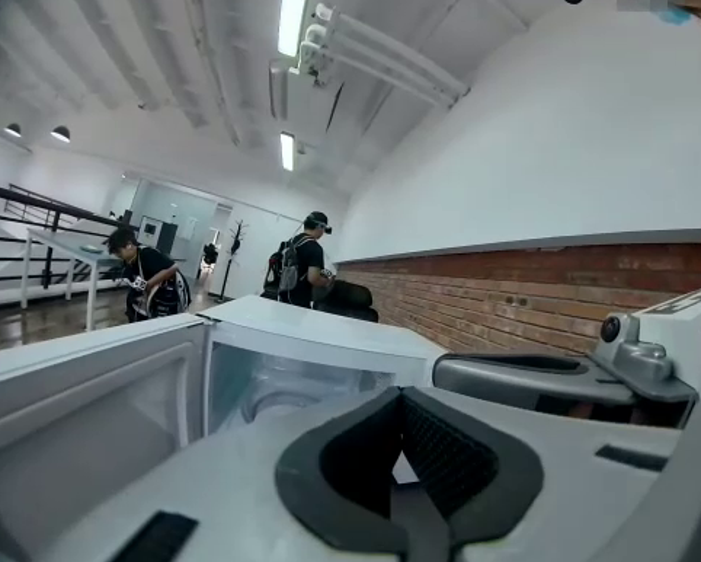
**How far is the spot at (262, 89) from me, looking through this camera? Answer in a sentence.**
The spot at (262, 89) appears at a camera distance of 265.2 centimetres.

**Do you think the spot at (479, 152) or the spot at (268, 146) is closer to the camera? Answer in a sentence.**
Between the spot at (479, 152) and the spot at (268, 146), the one that comes first in depth is the spot at (479, 152).

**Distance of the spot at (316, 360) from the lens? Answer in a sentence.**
The estimated depth of the spot at (316, 360) from the camera is 31.6 centimetres.

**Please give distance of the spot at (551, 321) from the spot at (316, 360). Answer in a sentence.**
A straight line from the spot at (551, 321) to the spot at (316, 360) would be 83.4 centimetres long.

